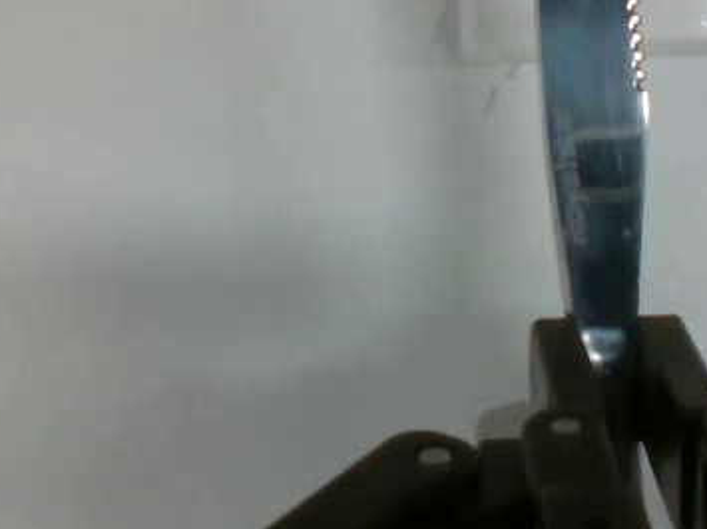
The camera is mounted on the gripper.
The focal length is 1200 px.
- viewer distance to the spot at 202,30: 288 mm
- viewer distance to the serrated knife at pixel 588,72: 182 mm
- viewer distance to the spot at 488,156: 270 mm
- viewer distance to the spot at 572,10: 181 mm
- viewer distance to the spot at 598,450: 140 mm
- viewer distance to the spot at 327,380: 280 mm
